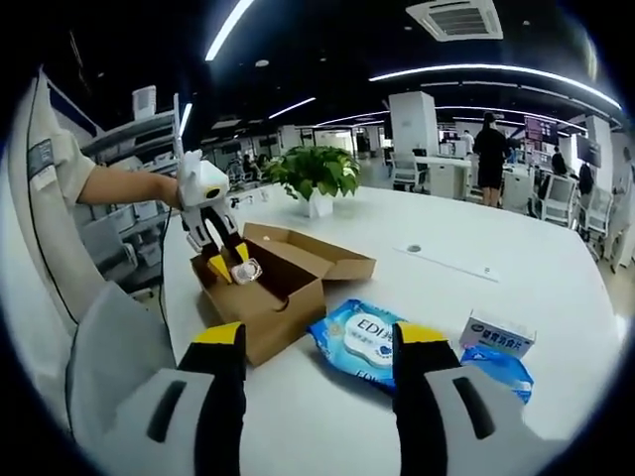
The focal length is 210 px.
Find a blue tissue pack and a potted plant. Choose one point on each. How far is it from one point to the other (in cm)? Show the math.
Blue tissue pack: at (353, 336), depth ≈ 25.2 cm
Potted plant: at (312, 174), depth ≈ 74.7 cm
Offset in the image plane ≈ 36.4 cm
Depth offset = 74.7 - 25.2 = 49.5 cm
Distance = √(offset in the image plane² + depth offset²) = √(36.4² + 49.5²) = 61.4 cm
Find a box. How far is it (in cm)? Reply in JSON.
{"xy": [294, 304], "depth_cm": 28.3}
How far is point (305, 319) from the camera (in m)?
0.30
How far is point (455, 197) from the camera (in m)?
2.62
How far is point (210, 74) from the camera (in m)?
2.26
